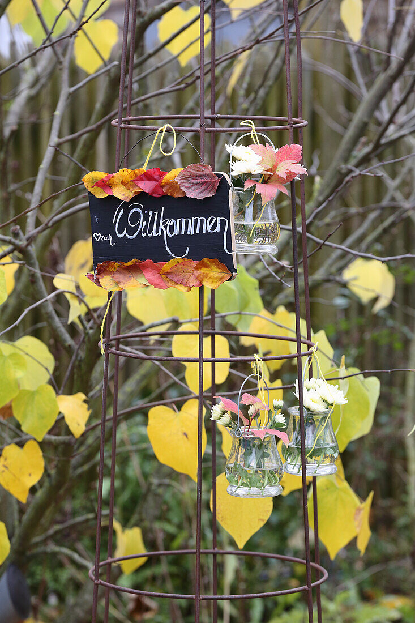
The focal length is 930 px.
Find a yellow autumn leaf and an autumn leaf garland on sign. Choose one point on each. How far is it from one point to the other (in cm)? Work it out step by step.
Yellow autumn leaf: at (334, 512), depth ≈ 131.0 cm
Autumn leaf garland on sign: at (153, 182), depth ≈ 112.7 cm
Difference across the image ≈ 50.7 cm
Depth difference = 131.0 - 112.7 = 18.3 cm
Straight-line distance = sqrt(difference across the image^2 + depth difference^2) = sqrt(50.7^2 + 18.3^2) = 53.9 cm
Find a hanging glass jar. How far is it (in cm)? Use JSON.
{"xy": [253, 213], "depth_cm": 120.6}
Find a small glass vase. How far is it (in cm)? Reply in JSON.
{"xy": [253, 466], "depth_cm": 116.9}
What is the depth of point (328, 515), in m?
1.31
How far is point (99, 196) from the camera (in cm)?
114.7
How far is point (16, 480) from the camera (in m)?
1.31
